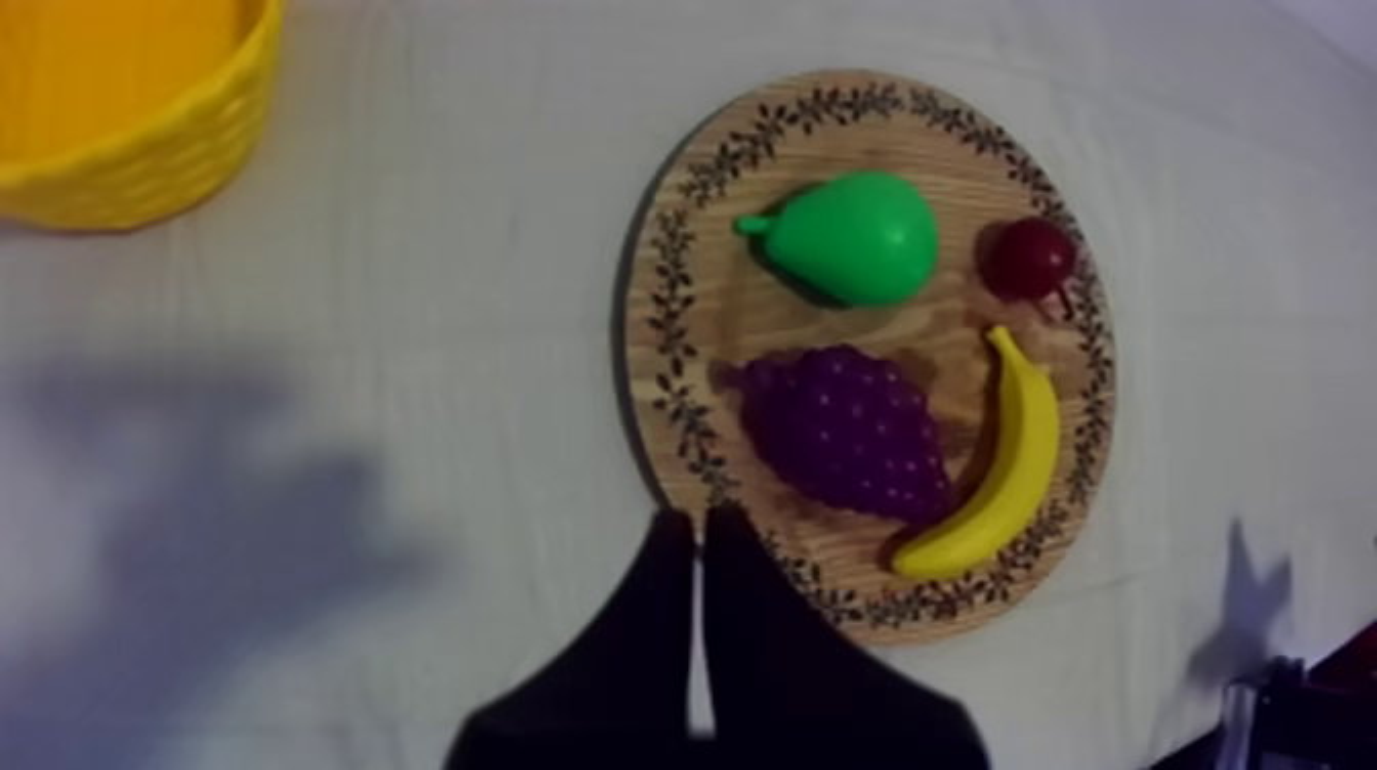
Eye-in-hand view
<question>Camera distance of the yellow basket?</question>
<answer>approximately 9.8 inches</answer>
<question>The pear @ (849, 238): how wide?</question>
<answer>approximately 3.1 inches</answer>
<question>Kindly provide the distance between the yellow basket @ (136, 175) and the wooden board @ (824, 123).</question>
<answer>approximately 13.9 inches</answer>
